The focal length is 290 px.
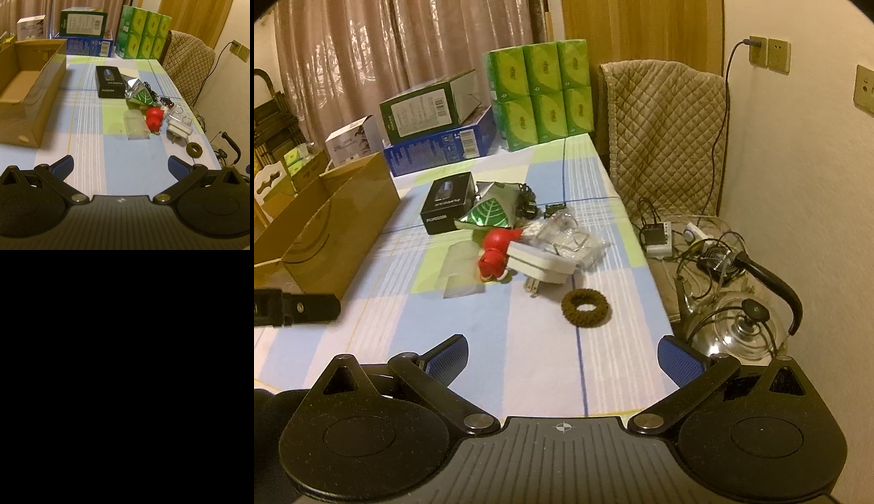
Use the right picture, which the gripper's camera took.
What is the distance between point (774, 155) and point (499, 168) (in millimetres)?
708

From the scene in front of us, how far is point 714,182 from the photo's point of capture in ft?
2.79

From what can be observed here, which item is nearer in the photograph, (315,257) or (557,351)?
(557,351)

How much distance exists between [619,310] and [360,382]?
0.27 m

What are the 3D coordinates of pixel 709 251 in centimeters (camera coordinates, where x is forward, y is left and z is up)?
(76.6, -42.4, 4.9)

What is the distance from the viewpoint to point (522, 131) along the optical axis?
2.137 feet

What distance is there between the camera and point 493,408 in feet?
0.77

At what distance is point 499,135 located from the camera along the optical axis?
672mm

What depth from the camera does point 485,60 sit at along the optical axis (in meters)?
0.53

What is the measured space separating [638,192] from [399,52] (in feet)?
5.00

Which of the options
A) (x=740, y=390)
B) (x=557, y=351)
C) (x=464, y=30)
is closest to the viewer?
(x=740, y=390)

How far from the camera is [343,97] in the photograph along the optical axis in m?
1.20

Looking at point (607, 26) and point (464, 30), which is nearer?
point (607, 26)

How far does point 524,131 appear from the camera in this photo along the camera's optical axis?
655mm

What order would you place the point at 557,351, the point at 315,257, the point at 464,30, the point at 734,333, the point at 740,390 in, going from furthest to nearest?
the point at 464,30 > the point at 734,333 > the point at 315,257 > the point at 557,351 > the point at 740,390

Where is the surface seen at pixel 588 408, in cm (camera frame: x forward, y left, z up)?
(22.8, -2.2, -12.1)

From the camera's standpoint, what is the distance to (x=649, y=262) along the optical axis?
0.81m

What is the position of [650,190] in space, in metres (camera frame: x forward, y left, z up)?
(0.878, -0.279, 0.247)

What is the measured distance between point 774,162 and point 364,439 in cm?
87.0

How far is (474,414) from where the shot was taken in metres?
0.06

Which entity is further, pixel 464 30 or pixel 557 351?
pixel 464 30

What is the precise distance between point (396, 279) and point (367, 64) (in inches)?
67.06

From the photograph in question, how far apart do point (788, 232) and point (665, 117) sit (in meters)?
0.48
